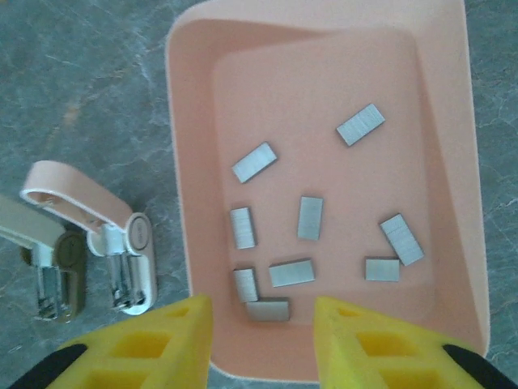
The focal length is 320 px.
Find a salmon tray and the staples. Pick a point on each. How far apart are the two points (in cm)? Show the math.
Salmon tray: at (186, 163), depth ≈ 15.8 cm
Staples: at (267, 309), depth ≈ 18.6 cm
Gap across the image ≈ 9.3 cm
Depth gap = 18.6 - 15.8 = 2.8 cm
Distance = √(gap across the image² + depth gap²) = √(9.3² + 2.8²) = 9.7 cm
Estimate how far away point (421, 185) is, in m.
0.170
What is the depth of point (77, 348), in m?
0.062
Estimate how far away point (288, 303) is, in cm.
18.4
